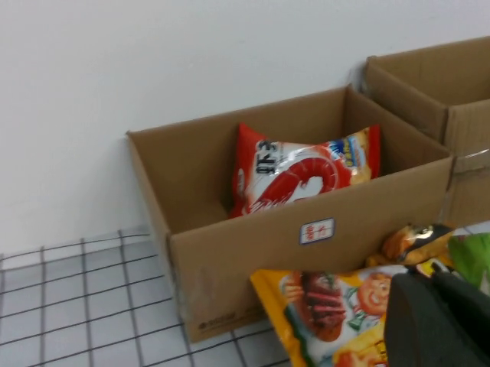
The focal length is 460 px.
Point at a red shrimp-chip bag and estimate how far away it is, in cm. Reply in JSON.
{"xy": [276, 173], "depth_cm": 51.6}
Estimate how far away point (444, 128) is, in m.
0.494
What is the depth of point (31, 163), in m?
0.526
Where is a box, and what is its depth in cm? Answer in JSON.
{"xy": [184, 160], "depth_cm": 57.9}
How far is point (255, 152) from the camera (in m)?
0.530
